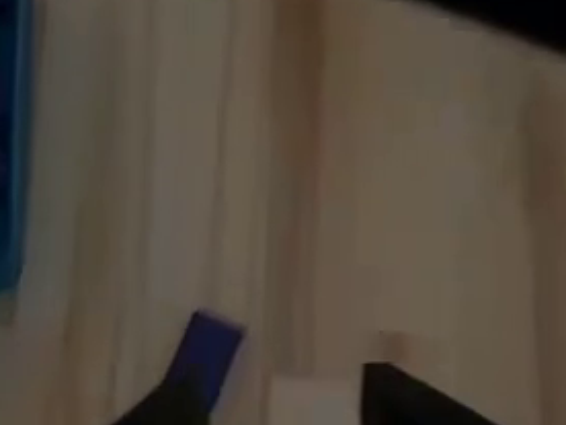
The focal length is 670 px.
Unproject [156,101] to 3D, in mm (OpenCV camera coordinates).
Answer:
(-64, -56, 338)

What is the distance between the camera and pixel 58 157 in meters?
0.319

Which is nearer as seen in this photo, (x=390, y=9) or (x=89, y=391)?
(x=89, y=391)

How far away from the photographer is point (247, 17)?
36.3 centimetres

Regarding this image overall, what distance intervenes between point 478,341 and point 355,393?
0.069m

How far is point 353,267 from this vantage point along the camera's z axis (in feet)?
1.087

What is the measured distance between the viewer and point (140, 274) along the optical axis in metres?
0.310

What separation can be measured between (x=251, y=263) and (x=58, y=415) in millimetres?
114

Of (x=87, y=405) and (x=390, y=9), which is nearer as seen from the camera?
(x=87, y=405)

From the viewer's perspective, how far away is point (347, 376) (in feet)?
1.030

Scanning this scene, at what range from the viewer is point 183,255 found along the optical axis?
1.038ft

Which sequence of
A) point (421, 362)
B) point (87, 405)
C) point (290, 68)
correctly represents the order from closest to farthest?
point (87, 405) < point (421, 362) < point (290, 68)

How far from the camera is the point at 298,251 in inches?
12.93

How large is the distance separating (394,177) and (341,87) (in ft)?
0.183

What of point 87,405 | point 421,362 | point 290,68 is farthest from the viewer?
point 290,68

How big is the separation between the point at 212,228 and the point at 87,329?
7.7 cm

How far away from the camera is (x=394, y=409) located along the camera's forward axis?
3.40 inches

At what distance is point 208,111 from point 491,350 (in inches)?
7.26

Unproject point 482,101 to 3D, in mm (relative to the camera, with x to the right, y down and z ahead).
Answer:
(106, -59, 375)

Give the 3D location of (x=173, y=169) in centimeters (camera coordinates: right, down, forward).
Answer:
(-5.5, -2.1, 32.9)

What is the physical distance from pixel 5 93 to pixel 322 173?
159mm

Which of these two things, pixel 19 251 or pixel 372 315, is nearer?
pixel 19 251

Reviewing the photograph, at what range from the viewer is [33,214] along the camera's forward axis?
0.309 meters
